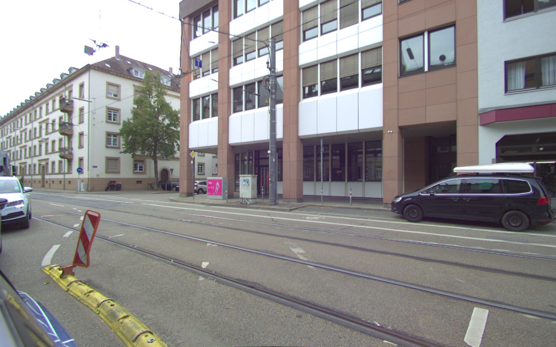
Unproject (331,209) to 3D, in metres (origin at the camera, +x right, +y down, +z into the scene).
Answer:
(2.95, 1.81, 14.66)

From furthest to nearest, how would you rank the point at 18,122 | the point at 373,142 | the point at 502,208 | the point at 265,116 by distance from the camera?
the point at 18,122, the point at 373,142, the point at 265,116, the point at 502,208

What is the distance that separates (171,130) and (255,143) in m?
21.5

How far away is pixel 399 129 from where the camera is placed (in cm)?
1338

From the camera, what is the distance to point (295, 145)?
16.8m

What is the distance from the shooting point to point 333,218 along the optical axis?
459 inches

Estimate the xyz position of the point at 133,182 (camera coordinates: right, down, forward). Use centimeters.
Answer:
(-1921, 131, 3970)

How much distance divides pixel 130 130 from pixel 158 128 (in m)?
3.03

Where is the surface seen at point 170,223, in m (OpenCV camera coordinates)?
(-3.55, 1.70, 9.91)

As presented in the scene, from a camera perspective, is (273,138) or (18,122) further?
(18,122)

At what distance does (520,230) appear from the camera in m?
8.63

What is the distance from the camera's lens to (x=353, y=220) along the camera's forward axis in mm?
11076

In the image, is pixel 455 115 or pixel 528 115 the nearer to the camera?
pixel 528 115

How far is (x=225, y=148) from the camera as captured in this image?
2063 centimetres

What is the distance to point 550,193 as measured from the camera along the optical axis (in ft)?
27.3

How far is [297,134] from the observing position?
16.9m

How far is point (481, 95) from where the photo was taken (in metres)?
11.4

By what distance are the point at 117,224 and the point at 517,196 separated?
1254cm

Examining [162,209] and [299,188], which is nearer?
[162,209]

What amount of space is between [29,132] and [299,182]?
200 ft

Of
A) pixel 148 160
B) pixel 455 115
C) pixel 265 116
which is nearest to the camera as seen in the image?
pixel 455 115

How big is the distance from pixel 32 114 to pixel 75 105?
2220 cm

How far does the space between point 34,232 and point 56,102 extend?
46492mm
